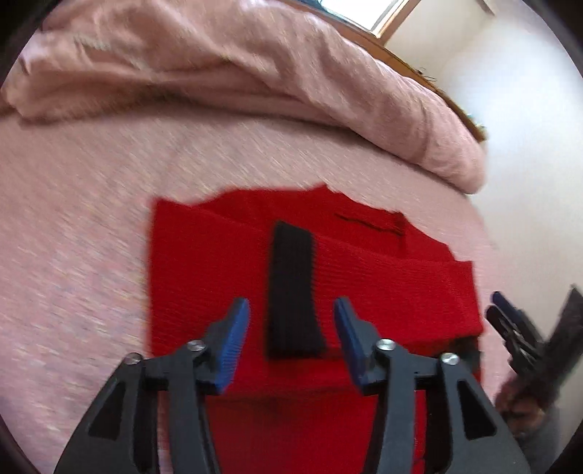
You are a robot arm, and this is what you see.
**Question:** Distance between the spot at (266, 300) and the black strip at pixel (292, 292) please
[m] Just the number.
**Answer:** 0.020

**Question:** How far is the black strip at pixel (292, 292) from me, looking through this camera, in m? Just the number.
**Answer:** 0.164

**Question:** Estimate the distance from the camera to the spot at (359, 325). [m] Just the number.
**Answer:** 0.089

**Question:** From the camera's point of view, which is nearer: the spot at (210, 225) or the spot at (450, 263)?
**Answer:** spot at (210, 225)

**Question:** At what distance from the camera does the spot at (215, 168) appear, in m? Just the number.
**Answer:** 0.225

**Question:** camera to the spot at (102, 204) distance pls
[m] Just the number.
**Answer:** 0.153

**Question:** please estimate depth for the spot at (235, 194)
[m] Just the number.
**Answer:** 0.204

